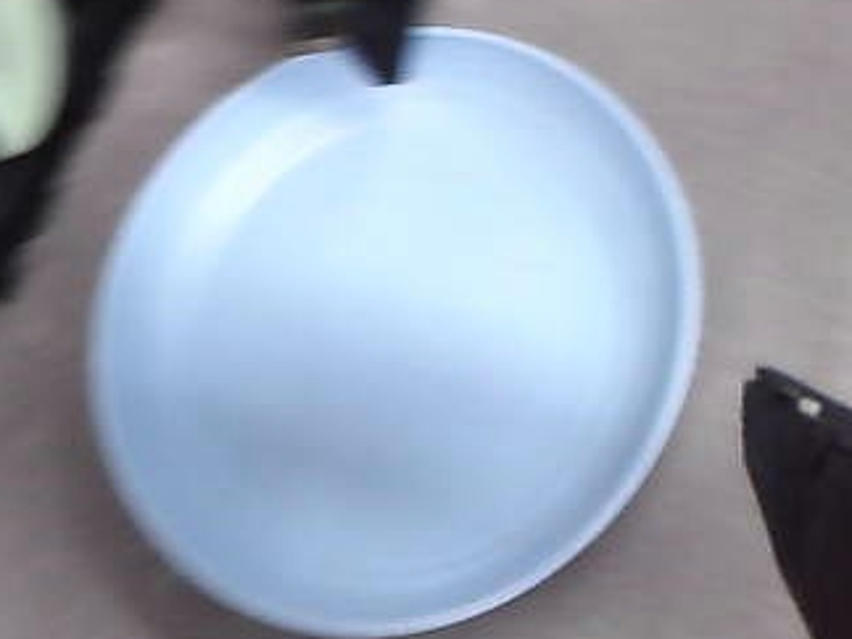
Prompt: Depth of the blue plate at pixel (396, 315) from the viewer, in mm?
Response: Close to 410 millimetres.

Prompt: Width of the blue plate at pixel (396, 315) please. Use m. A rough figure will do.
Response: It's about 0.21 metres across.

